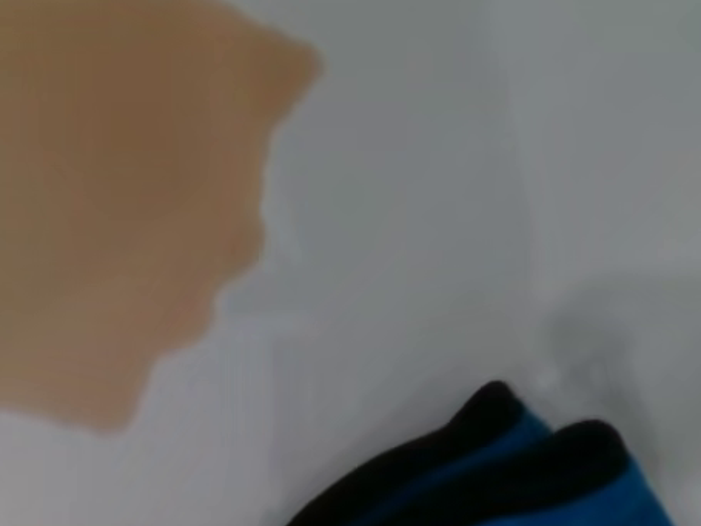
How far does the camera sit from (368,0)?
249mm

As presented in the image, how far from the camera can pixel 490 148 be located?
0.829 ft

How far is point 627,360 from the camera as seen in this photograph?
255mm

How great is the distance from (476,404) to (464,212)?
5.1 centimetres

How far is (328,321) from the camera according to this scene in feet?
0.803

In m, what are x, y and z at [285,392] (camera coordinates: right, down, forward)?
(-0.017, 0.033, 0.242)

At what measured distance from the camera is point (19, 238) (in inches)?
9.42

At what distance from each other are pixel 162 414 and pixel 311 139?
0.081m

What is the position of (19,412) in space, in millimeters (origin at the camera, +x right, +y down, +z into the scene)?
(-84, 38, 236)

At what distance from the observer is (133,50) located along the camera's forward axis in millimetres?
244

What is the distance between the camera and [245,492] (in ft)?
0.785

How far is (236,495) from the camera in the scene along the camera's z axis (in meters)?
0.239

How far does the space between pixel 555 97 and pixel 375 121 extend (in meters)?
0.050

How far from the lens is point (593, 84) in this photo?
25.7cm

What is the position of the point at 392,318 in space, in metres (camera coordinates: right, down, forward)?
(0.011, 0.015, 0.247)

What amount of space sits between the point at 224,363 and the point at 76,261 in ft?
0.153

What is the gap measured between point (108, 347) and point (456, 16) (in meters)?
0.128

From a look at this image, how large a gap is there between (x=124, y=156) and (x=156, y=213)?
1.7 cm
